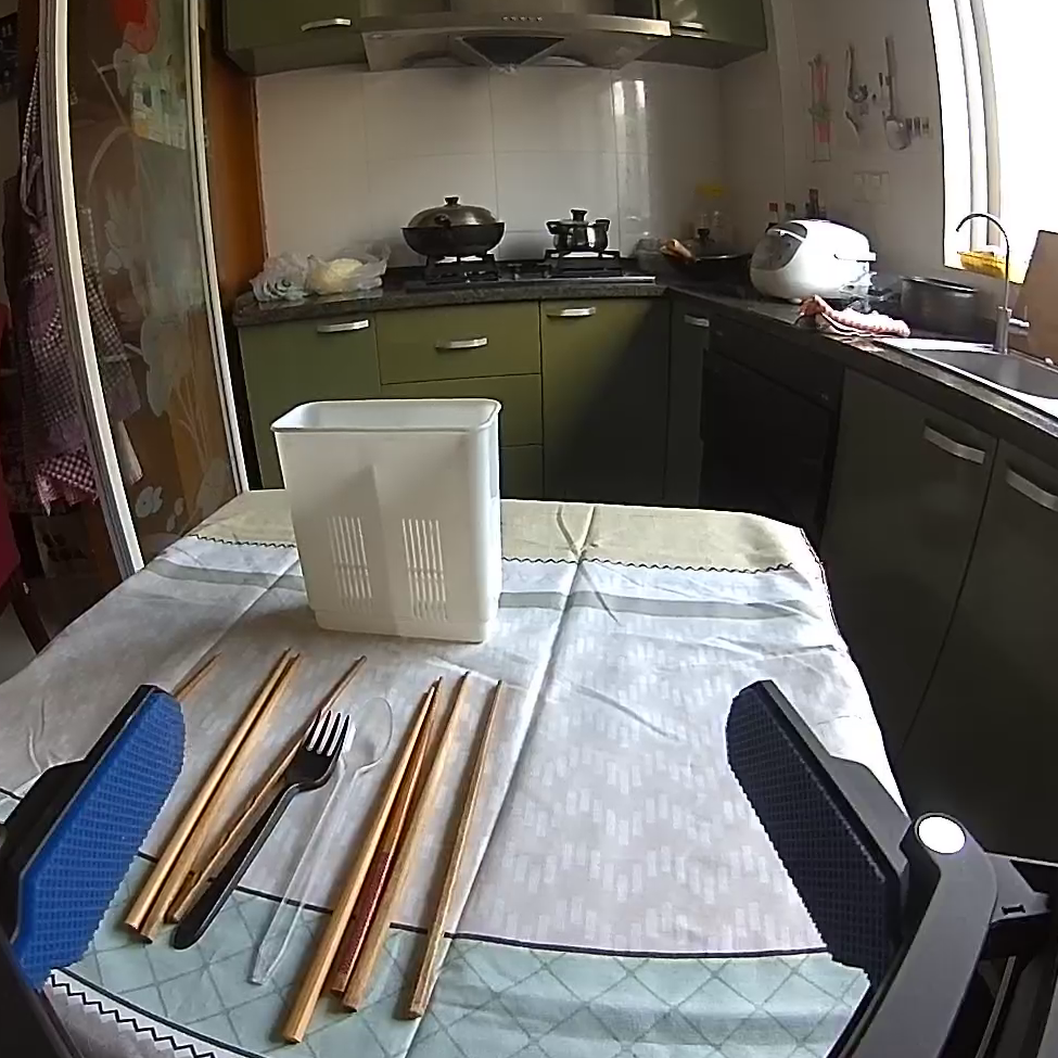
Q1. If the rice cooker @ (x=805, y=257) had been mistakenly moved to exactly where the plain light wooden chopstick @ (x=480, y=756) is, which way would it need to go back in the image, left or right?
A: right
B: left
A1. A

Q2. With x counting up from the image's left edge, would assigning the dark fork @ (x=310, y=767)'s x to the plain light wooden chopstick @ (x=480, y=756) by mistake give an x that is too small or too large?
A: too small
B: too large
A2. A

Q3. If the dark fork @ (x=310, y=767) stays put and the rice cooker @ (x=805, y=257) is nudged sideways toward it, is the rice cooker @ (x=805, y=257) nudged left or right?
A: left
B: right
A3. A

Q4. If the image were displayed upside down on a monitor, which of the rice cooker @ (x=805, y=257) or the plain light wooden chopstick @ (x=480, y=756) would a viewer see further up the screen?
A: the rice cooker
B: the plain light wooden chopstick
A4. B

